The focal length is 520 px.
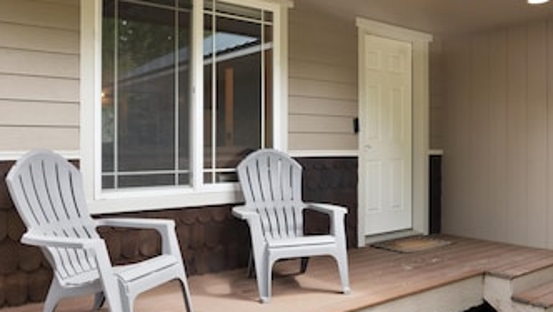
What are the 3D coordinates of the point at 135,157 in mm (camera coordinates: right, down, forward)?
(-872, 10, 3234)

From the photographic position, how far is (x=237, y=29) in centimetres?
370

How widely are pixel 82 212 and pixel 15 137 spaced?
0.56 metres

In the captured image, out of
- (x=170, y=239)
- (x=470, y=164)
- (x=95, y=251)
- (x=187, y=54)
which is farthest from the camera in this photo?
(x=470, y=164)

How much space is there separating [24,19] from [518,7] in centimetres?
345

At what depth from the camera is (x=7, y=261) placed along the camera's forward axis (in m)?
2.83

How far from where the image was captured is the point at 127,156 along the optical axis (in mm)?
3202

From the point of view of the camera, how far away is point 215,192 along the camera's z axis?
3541mm

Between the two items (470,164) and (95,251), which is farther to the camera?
(470,164)

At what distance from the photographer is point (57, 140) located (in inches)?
116

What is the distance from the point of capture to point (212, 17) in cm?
354

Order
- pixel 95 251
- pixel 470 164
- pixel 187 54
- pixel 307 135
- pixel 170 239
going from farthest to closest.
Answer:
pixel 470 164, pixel 307 135, pixel 187 54, pixel 170 239, pixel 95 251

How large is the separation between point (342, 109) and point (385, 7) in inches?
34.4

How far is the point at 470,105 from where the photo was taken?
4836mm

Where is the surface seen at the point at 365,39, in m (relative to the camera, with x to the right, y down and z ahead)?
(0.78, -1.01, 4.48)

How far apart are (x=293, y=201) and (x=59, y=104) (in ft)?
5.32

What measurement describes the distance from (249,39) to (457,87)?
2262 millimetres

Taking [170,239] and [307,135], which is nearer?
[170,239]

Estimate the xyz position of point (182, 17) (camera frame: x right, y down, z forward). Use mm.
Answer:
(-618, -911, 3419)

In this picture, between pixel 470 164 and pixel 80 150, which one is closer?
pixel 80 150

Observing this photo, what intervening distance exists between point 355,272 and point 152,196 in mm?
1439

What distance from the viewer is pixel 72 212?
273 cm

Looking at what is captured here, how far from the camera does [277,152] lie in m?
3.63
